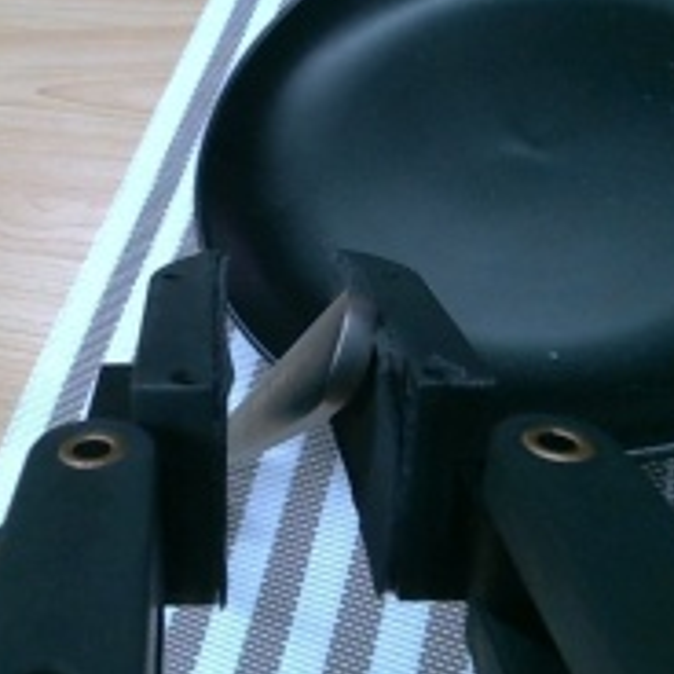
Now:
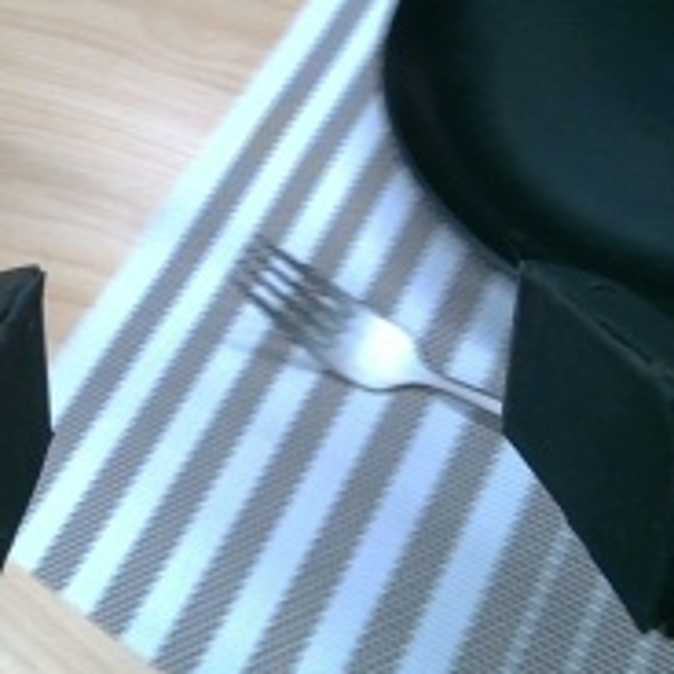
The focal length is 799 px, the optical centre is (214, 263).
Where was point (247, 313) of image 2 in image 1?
hidden
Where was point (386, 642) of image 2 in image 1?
out of view
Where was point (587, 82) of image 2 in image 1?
[408, 178]
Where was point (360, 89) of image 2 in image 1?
[199, 229]
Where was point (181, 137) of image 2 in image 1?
[35, 317]
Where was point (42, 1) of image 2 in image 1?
out of view
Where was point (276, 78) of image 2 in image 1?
[118, 235]
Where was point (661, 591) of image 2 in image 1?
on the gripper
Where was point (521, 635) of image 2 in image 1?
out of view
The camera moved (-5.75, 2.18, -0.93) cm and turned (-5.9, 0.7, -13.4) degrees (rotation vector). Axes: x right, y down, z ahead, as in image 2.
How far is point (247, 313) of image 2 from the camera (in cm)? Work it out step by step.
Same point in image 1: hidden, so can't triangulate
Depth by eye ≈ 26.4 cm
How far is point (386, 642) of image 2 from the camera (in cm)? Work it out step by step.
Same point in image 1: out of view, so can't triangulate
Depth by eye ≈ 20.6 cm
